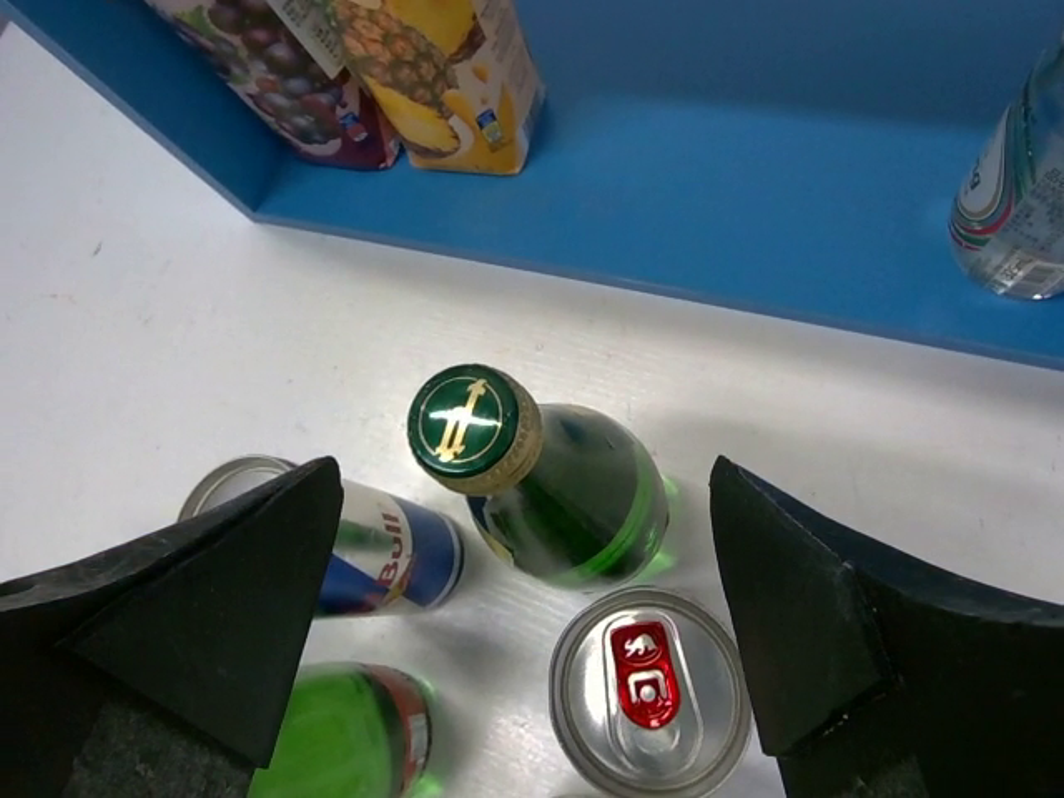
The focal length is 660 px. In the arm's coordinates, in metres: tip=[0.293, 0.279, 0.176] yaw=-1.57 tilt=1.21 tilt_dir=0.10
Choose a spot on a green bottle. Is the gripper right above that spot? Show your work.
Green bottle: pixel (564, 499)
Where the gripper would land: (522, 477)
Error right in the picture ≈ 0.002 m
Error up in the picture ≈ 0.000 m
Picture right, in the arm's axes = (cos(yaw), sin(yaw)) = (cos(-1.57), sin(-1.57)) = (0.001, -1.000)
Picture up, in the arm's axes = (-sin(yaw), cos(yaw)) = (1.000, 0.001)
Move = error right × picture right + error up × picture up = 0.002 × (0.001, -1.000) + 0.000 × (1.000, 0.001) = (0.000, -0.002) m
New position = tip + move = (0.293, 0.279) + (0.000, -0.002) = (0.293, 0.277) m
Length of the move = √(0.000² + (-0.002)²) = 0.002 m
Lined up (within 0.02 m)? 0.002 < 0.02, so yes
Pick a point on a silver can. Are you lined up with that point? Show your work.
Silver can: pixel (649, 690)
Where the gripper would land: (522, 477)
Error right in the picture ≈ 0.022 m
Error up in the picture ≈ -0.048 m
Picture right, in the arm's axes = (cos(yaw), sin(yaw)) = (cos(-1.57), sin(-1.57)) = (0.001, -1.000)
Picture up, in the arm's axes = (-sin(yaw), cos(yaw)) = (1.000, 0.001)
Move = error right × picture right + error up × picture up = 0.022 × (0.001, -1.000) + (-0.048) × (1.000, 0.001) = (-0.048, -0.022) m
New position = tip + move = (0.293, 0.279) + (-0.048, -0.022) = (0.245, 0.257) m
Length of the move = √((-0.048)² + (-0.022)²) = 0.053 m
Lined up (within 0.02 m)? 0.053 ≥ 0.02, so no
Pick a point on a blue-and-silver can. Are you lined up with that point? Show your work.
Blue-and-silver can: pixel (393, 549)
Where the gripper would land: (522, 477)
Error right in the picture ≈ -0.078 m
Error up in the picture ≈ -0.007 m
Picture right, in the arm's axes = (cos(yaw), sin(yaw)) = (cos(-1.57), sin(-1.57)) = (0.001, -1.000)
Picture up, in the arm's axes = (-sin(yaw), cos(yaw)) = (1.000, 0.001)
Move = error right × picture right + error up × picture up = -0.078 × (0.001, -1.000) + (-0.007) × (1.000, 0.001) = (-0.007, 0.078) m
New position = tip + move = (0.293, 0.279) + (-0.007, 0.078) = (0.286, 0.357) m
Length of the move = √((-0.007)² + 0.078²) = 0.078 m
Lined up (within 0.02 m)? 0.078 ≥ 0.02, so no
